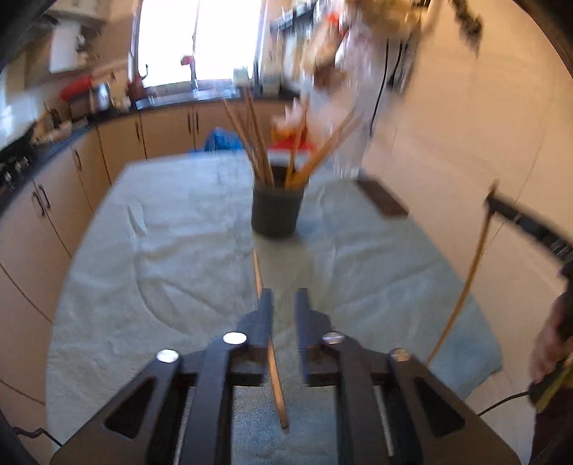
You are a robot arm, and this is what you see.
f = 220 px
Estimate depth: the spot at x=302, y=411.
approx. 6.6 inches

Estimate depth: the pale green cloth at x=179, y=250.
approx. 12.0 inches

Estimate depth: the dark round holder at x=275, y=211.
approx. 12.2 inches

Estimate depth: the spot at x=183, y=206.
approx. 15.2 inches

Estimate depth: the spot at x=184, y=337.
approx. 8.3 inches

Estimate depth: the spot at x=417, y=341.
approx. 9.2 inches

